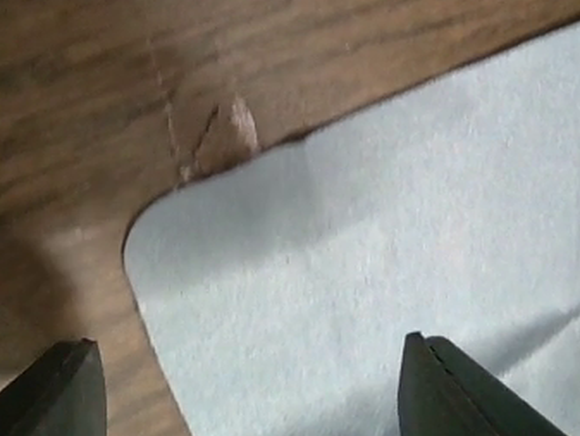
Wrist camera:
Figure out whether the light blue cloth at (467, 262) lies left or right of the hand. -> right
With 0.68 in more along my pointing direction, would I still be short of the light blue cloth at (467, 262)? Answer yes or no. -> yes
